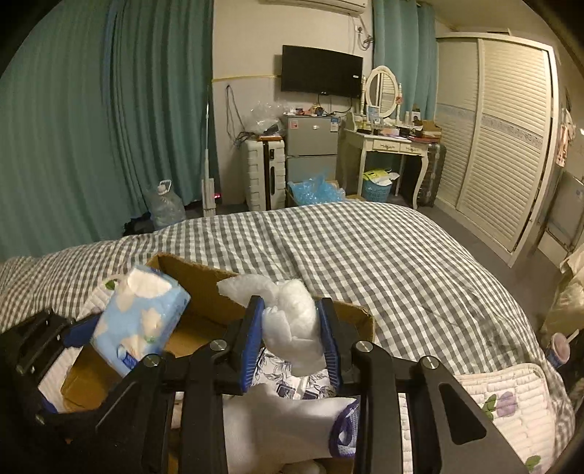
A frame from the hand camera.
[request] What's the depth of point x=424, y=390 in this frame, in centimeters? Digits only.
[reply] 5.4
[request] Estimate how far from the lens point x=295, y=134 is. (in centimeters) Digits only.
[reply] 143.9
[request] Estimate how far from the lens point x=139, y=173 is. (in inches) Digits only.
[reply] 63.2
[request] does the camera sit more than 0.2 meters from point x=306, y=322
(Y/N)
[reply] N
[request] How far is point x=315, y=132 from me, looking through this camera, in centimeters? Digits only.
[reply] 146.9
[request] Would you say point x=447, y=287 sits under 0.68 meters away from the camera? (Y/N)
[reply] Y
